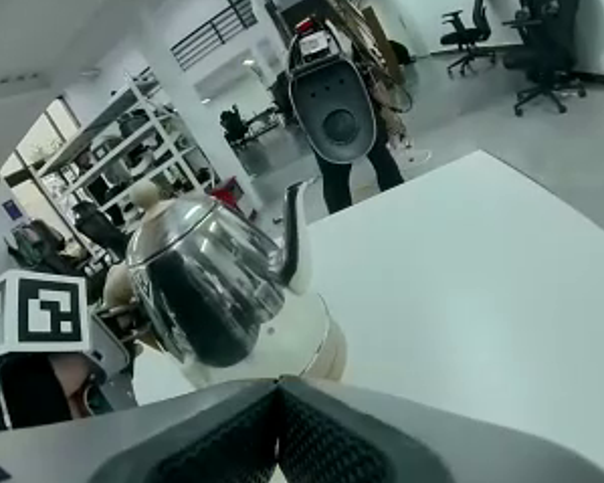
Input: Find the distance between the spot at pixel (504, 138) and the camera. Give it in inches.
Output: It's about 82.1 inches away.
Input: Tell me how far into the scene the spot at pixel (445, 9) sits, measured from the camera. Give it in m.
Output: 3.706 metres.
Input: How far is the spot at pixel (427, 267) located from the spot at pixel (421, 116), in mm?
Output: I'd say 3514 millimetres.
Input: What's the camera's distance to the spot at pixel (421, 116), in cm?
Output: Maybe 327.7 centimetres.
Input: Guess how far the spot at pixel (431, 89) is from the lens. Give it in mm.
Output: Estimated at 3826 millimetres.
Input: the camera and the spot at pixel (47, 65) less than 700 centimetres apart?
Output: yes
